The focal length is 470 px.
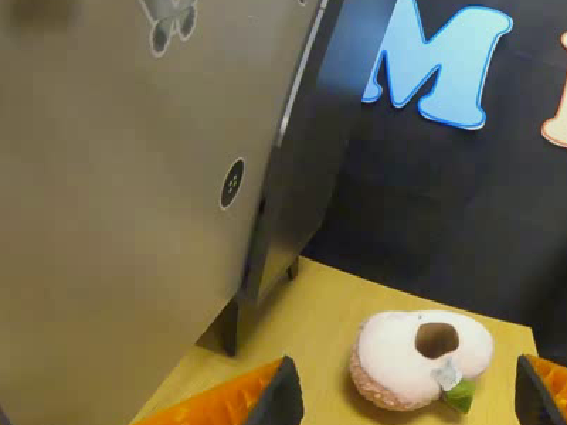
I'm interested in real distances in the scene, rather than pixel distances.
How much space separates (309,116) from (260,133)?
0.08 metres

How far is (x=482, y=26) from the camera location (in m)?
0.78

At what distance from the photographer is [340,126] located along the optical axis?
23.41 inches

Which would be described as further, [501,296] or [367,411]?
[501,296]

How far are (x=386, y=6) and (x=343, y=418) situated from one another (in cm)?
59.5

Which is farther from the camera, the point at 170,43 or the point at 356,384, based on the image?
the point at 356,384

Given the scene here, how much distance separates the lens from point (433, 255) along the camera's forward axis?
887mm

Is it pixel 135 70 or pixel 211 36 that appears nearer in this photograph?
pixel 135 70

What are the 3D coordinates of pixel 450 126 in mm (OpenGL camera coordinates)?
(325, 191, -833)

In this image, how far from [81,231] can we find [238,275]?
0.29 meters

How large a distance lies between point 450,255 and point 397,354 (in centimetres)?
46.3

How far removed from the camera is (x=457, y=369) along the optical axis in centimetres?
48.0

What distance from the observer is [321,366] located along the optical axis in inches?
21.63

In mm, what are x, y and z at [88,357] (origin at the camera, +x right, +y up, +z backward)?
(-104, -84, -208)

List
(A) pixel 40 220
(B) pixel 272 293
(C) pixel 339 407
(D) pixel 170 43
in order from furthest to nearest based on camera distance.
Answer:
(B) pixel 272 293
(C) pixel 339 407
(D) pixel 170 43
(A) pixel 40 220

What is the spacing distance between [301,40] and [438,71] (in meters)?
0.58

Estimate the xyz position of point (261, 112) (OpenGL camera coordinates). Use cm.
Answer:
(-1.8, 8.4, -33.4)

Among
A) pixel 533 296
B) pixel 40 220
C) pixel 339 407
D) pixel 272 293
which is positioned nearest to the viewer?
pixel 40 220

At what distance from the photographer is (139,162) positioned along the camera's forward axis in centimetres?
20.2

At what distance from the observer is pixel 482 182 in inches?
32.74

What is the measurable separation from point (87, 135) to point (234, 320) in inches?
15.99

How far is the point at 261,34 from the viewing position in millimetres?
269

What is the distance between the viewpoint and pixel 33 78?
11.6 cm
